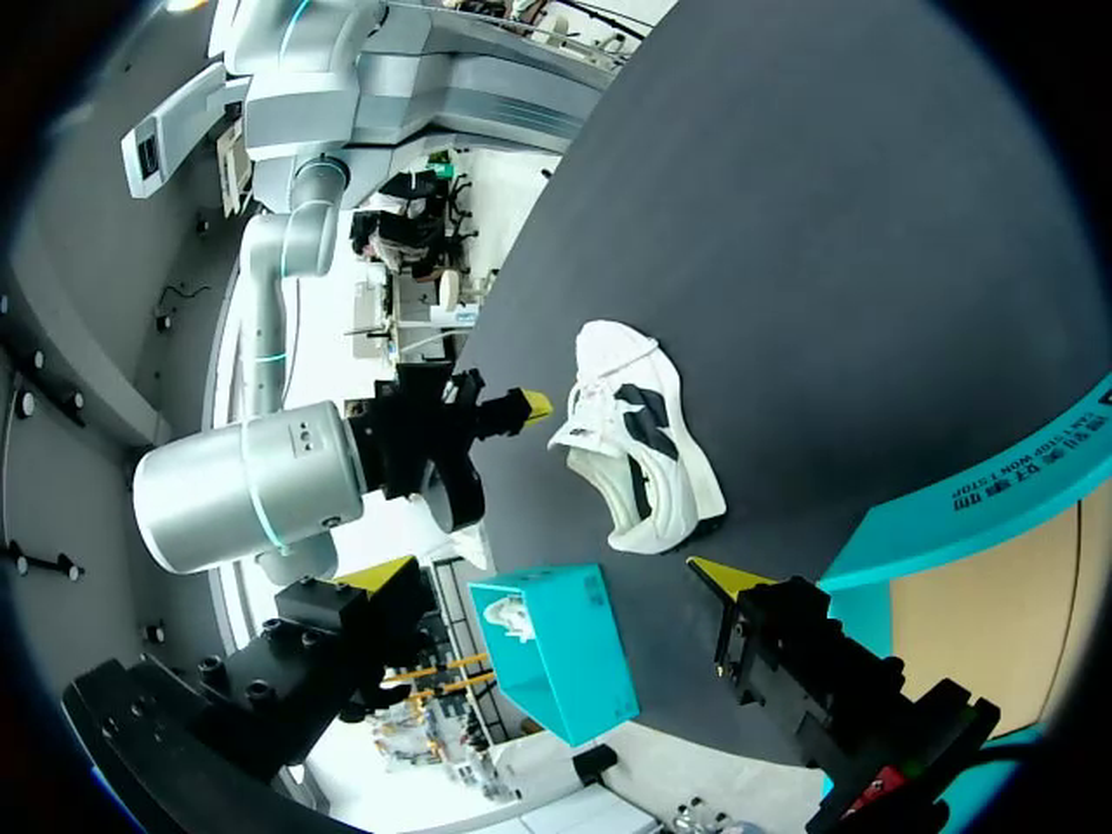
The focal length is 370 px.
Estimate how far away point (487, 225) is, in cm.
294.1
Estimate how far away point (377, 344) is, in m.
3.386
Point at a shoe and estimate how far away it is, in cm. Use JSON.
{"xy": [628, 438], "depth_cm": 35.5}
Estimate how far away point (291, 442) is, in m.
0.198
